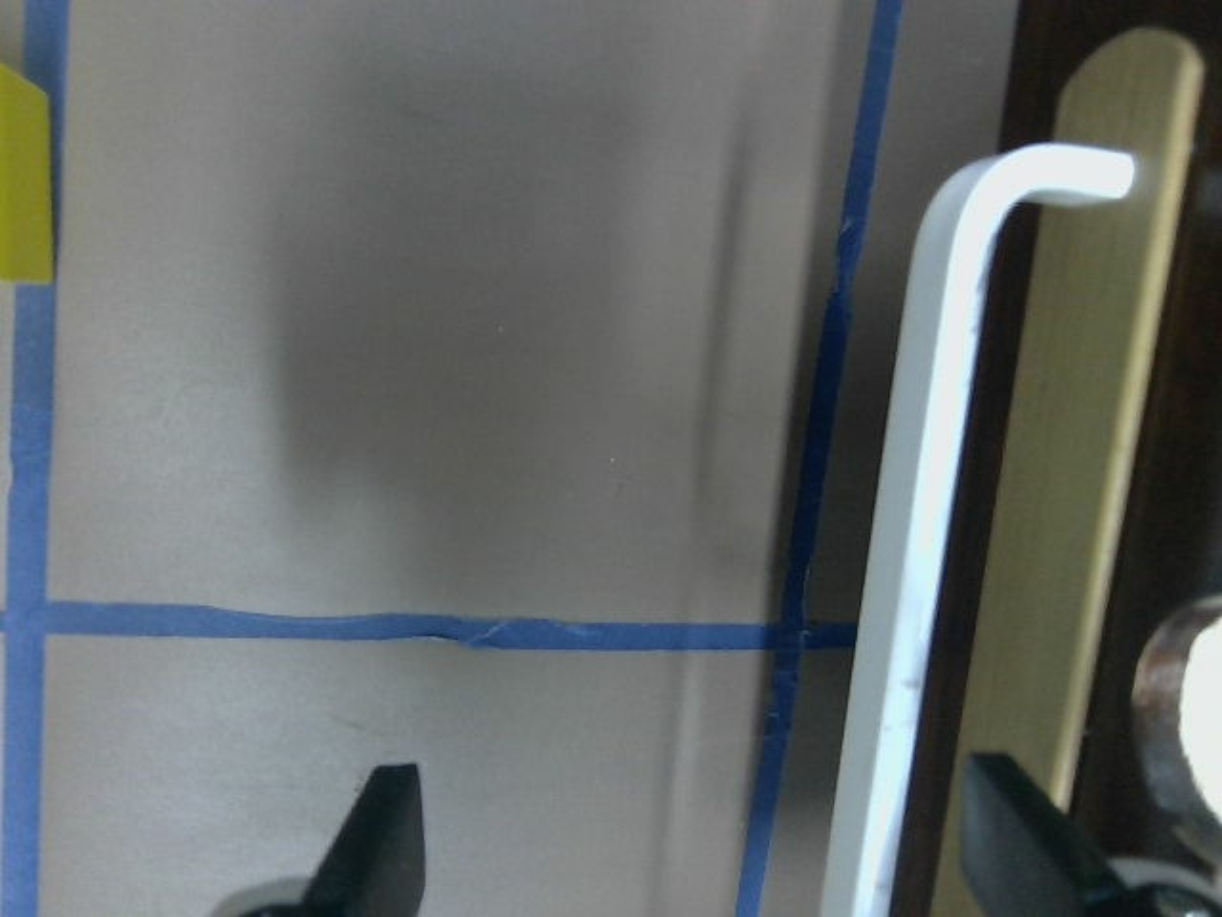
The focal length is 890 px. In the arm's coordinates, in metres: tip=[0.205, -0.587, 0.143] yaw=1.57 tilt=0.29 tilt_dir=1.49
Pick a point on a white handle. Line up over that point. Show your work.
White handle: at (1051, 172)
Where the gripper would land: (538, 583)
Offset right in the picture ≈ 0.082 m
Offset up in the picture ≈ 0.110 m
Picture right, in the arm's axes = (cos(yaw), sin(yaw)) = (cos(1.57), sin(1.57)) = (0.001, 1.000)
Picture up, in the arm's axes = (-sin(yaw), cos(yaw)) = (-1.000, 0.001)
Move = offset right × picture right + offset up × picture up = 0.082 × (0.001, 1.000) + 0.110 × (-1.000, 0.001) = (-0.110, 0.082) m
Target = tip + move = (0.205, -0.587) + (-0.110, 0.082) = (0.095, -0.505) m
Length of the move = √((-0.110)² + 0.082²) = 0.137 m
Lined up before moving (within 0.02 m)? 0.137 ≥ 0.02, so no
